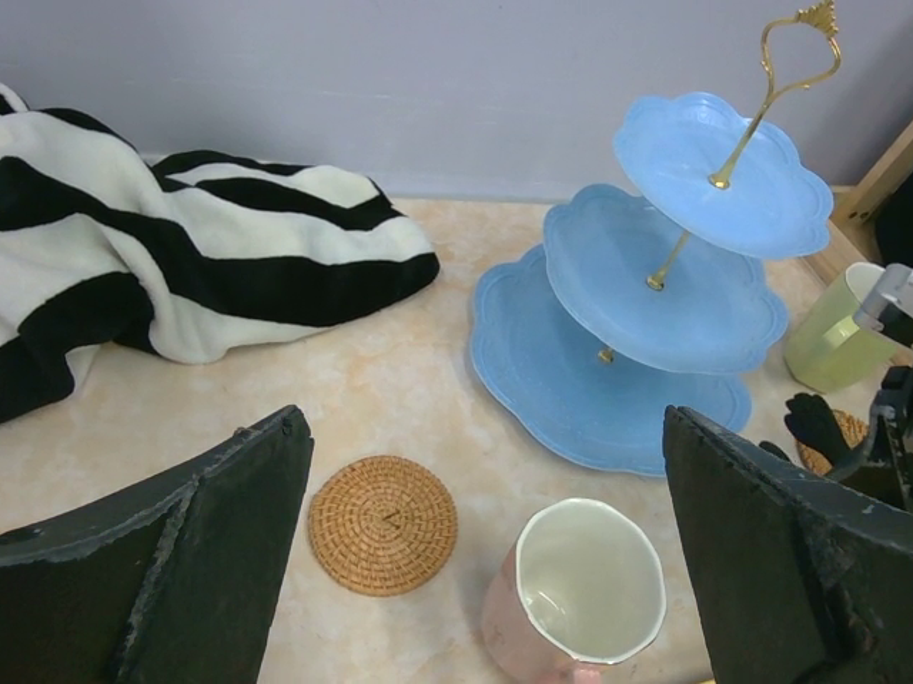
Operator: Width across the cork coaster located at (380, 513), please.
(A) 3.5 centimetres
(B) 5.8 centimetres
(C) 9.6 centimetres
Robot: C
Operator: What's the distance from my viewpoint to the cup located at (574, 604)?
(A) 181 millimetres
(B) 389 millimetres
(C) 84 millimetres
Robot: B
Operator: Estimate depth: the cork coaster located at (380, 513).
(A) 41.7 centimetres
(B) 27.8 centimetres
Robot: A
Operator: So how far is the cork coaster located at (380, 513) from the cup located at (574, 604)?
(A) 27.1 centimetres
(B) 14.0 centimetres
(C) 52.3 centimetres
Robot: B
